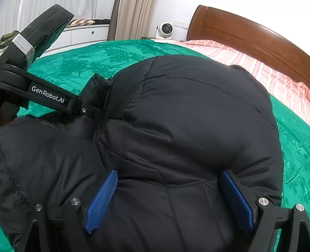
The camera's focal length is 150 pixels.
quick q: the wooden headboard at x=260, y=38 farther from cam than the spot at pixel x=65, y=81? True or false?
True.
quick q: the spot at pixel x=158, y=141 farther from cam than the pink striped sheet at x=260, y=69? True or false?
False.
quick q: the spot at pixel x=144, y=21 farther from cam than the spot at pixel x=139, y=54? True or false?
True.
